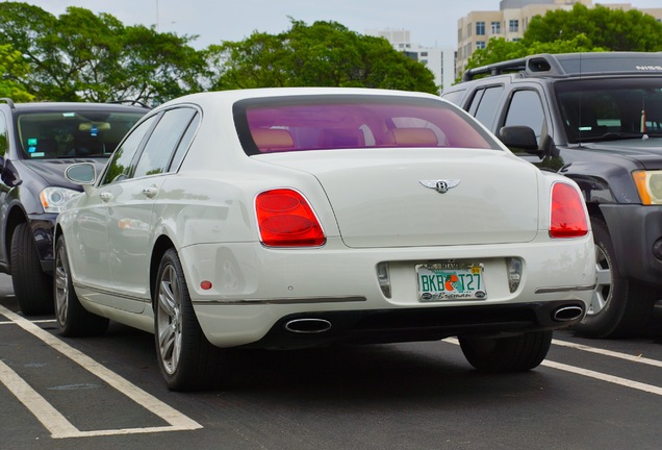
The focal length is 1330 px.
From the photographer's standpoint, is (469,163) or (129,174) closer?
(469,163)

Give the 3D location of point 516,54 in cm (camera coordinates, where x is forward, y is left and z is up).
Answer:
(7638, -1066, 976)

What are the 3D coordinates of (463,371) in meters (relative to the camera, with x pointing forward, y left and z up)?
(7.51, -0.75, -0.82)

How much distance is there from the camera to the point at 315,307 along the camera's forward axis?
593 centimetres

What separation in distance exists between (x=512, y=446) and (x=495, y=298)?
98 cm

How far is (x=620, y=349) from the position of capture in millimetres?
8445

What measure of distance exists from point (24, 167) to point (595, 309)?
516 cm

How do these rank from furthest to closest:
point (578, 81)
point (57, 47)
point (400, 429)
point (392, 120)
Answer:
point (57, 47), point (578, 81), point (392, 120), point (400, 429)

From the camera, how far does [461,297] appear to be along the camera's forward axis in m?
6.06

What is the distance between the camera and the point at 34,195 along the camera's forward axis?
11.1 meters

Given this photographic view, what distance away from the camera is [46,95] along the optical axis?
7075cm

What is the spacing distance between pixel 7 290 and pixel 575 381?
8.45m

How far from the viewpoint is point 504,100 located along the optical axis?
36.0 feet

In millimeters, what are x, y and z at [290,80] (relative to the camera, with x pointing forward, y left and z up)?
(79750, 2400, 8635)

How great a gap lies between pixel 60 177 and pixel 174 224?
187 inches

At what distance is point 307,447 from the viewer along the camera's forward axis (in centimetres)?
532

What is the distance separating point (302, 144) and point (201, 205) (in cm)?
61

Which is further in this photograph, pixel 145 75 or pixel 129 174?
pixel 145 75

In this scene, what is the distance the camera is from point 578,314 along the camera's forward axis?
21.0 feet

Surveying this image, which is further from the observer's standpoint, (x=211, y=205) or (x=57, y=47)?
(x=57, y=47)

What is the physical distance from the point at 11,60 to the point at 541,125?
123 ft

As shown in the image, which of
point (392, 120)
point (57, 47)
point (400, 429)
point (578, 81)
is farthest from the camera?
point (57, 47)

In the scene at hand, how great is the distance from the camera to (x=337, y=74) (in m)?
79.4
